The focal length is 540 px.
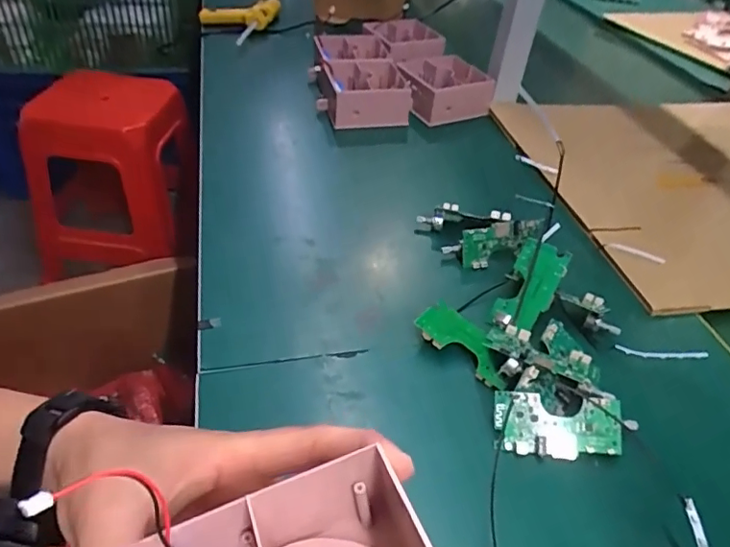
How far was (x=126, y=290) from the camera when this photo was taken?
1.023 metres

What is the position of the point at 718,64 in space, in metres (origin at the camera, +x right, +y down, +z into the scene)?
(0.655, -0.386, 0.997)

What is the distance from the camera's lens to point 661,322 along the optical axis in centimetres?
48.0

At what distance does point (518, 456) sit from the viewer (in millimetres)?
371

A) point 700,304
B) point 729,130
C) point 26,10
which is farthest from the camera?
point 26,10

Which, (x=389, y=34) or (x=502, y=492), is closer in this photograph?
(x=502, y=492)

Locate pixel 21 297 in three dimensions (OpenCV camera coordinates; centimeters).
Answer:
(-62.4, 4.5, 98.0)

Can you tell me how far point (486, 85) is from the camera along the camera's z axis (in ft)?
2.369

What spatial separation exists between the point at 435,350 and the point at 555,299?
0.118 meters

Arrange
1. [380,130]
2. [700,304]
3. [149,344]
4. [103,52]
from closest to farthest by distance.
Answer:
[700,304]
[380,130]
[149,344]
[103,52]

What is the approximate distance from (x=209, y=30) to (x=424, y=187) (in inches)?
19.35

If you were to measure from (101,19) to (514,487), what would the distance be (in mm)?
1635

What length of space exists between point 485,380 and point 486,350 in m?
0.024

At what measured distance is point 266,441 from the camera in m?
0.233

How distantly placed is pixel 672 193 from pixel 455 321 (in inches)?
14.19

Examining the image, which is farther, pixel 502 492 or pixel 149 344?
pixel 149 344

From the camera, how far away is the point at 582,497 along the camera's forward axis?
35.3 cm

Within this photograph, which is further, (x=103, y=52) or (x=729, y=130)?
(x=103, y=52)

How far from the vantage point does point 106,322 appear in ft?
3.464

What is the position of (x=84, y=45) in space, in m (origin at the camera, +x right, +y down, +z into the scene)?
(-0.827, -0.672, 1.587)

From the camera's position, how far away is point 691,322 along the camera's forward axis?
0.482 metres

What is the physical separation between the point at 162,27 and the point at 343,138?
1.164 metres

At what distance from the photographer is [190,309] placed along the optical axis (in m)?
1.067
